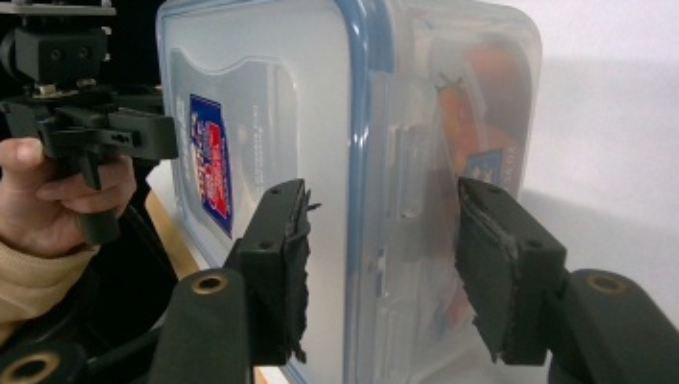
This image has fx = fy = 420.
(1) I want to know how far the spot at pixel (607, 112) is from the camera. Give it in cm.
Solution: Estimated at 17.2 cm.
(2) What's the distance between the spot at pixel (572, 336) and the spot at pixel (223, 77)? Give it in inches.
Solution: Best guess: 6.1 in.
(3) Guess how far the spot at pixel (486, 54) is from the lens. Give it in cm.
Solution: It's 10.3 cm away.
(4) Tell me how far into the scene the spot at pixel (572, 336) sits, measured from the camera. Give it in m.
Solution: The spot at pixel (572, 336) sits about 0.064 m away.
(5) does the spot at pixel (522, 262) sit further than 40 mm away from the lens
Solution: yep
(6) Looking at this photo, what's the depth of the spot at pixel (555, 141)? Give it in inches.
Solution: That's 7.1 in.
